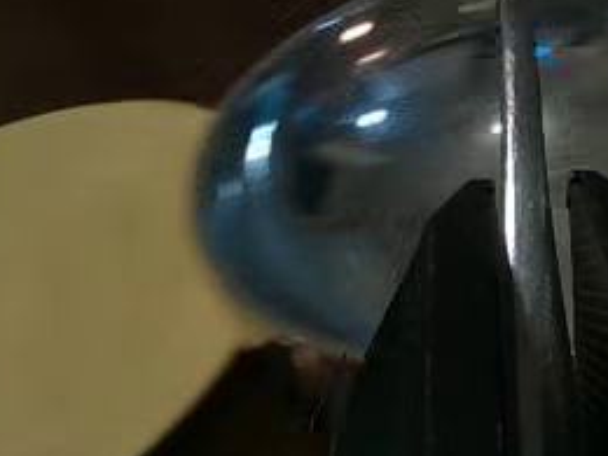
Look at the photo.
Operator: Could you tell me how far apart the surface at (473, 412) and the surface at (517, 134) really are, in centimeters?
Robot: 4.4cm
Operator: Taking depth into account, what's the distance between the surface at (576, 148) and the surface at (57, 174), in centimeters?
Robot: 21.8cm
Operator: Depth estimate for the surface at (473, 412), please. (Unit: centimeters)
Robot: 7.2cm
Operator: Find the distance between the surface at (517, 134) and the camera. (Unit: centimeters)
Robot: 10.7cm
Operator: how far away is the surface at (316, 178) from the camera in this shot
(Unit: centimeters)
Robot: 25.0cm
